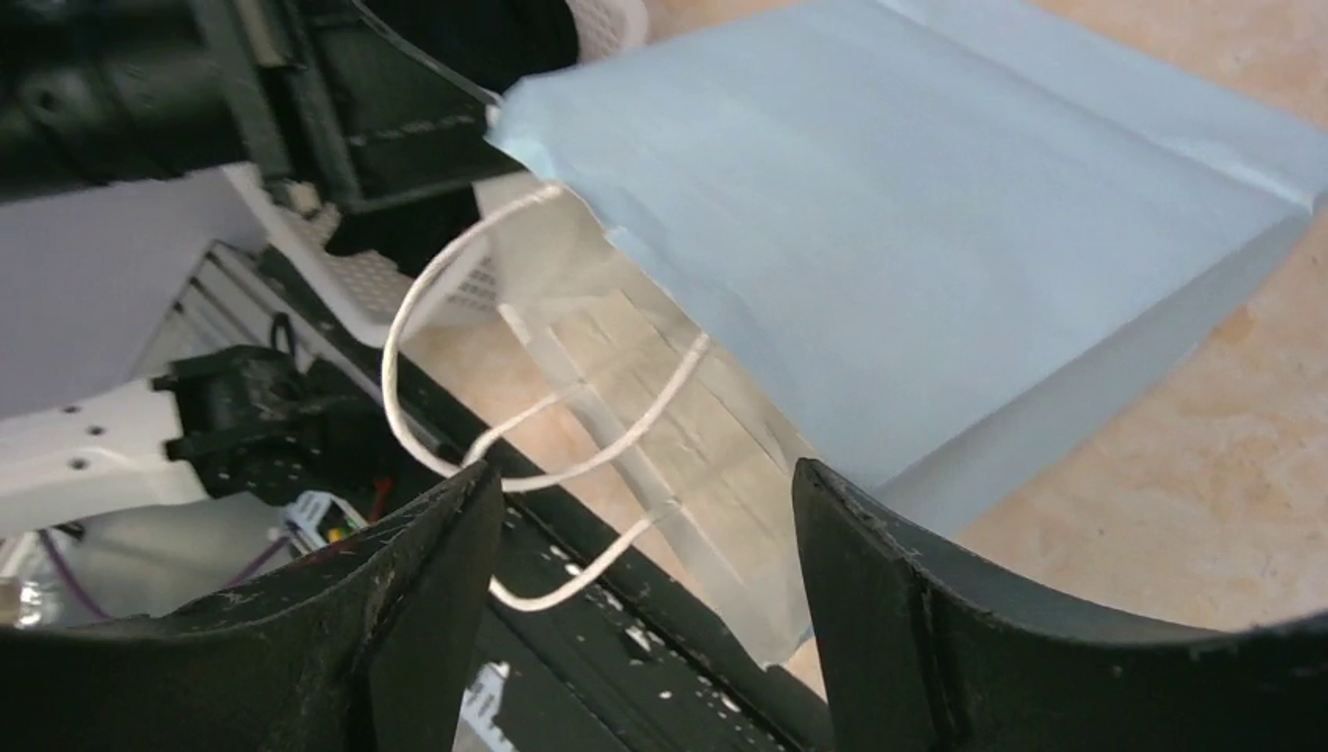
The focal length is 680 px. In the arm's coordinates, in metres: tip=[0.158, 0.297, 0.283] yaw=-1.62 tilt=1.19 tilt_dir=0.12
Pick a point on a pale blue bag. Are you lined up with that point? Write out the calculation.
Pale blue bag: at (952, 207)
Where the gripper would land if lowered vertically: (776, 521)
Error right in the image: about 0.072 m
Error up in the image: about 0.090 m
Image right, in the arm's axes = (cos(yaw), sin(yaw)) = (cos(-1.62), sin(-1.62)) = (-0.049, -0.999)
Image up, in the arm's axes = (-sin(yaw), cos(yaw)) = (0.999, -0.049)
Move = error right * image right + error up * image up = 0.072 * (-0.049, -0.999) + 0.090 * (0.999, -0.049) = (0.086, -0.076) m
New position = tip + move = (0.158, 0.297) + (0.086, -0.076) = (0.244, 0.221) m
Length of the move = sqrt(0.086^2 + (-0.076)^2) = 0.115 m
Lined up (within 0.02 m)? 0.115 >= 0.02, so no
